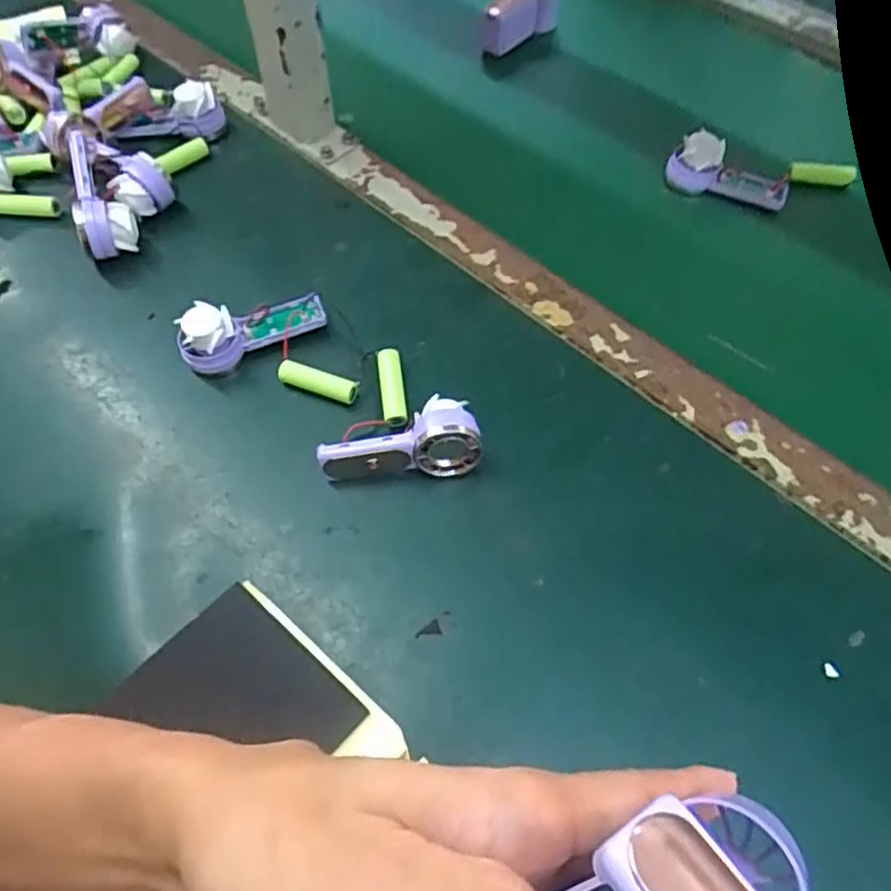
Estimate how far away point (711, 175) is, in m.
0.526
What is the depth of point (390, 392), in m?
0.424
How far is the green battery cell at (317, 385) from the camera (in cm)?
43.7
